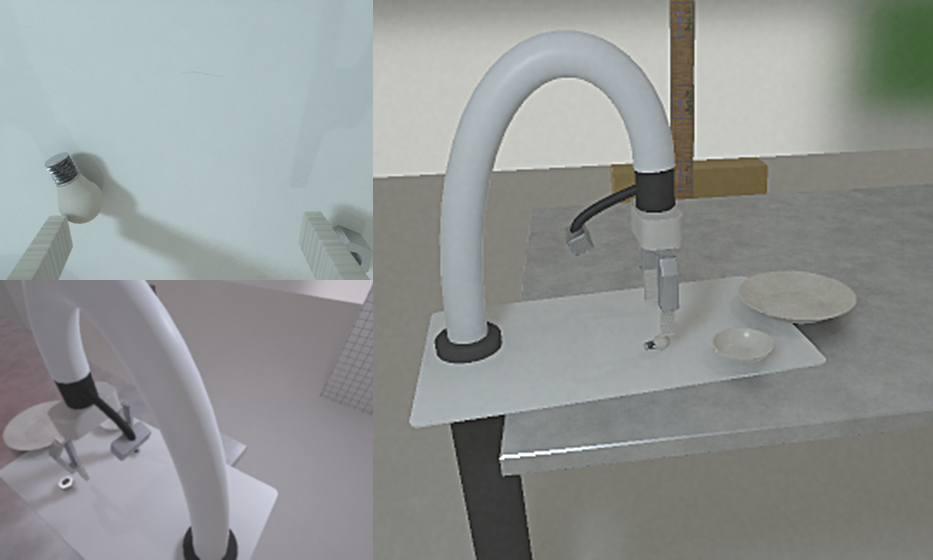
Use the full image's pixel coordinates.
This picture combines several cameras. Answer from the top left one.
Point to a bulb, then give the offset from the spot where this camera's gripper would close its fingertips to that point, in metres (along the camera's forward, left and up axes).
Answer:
(74,190), offset (-0.001, 0.052, 0.018)

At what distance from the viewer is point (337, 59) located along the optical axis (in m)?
0.139

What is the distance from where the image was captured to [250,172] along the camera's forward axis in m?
0.163

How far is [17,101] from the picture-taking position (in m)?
0.147

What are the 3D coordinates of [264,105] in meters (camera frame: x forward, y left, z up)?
(0.148, -0.036, 0.016)

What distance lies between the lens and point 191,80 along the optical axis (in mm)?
143

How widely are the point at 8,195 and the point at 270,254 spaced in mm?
150

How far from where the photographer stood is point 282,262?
0.189m

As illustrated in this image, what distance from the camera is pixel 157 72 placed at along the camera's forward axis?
0.141 metres

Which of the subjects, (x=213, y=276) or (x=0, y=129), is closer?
(x=0, y=129)

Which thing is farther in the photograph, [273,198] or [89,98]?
[273,198]

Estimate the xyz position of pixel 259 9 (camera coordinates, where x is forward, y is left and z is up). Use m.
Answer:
(0.130, -0.030, 0.053)

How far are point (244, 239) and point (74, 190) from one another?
9.8 centimetres

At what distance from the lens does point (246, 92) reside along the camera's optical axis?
0.475 ft

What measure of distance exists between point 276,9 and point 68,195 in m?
0.122

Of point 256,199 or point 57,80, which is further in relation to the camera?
point 256,199

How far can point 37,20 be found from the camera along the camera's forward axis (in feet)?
0.433

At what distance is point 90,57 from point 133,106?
1.10 inches
